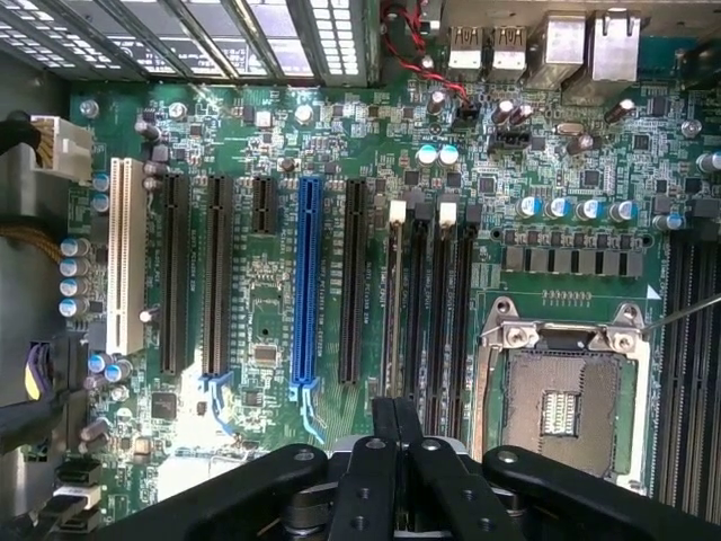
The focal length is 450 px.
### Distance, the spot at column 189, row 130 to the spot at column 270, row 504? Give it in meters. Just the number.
0.17

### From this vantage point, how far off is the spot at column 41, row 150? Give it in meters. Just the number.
0.18

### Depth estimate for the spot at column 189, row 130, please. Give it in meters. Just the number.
0.20

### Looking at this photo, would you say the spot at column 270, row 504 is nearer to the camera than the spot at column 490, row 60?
Yes

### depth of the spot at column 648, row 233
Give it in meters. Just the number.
0.19

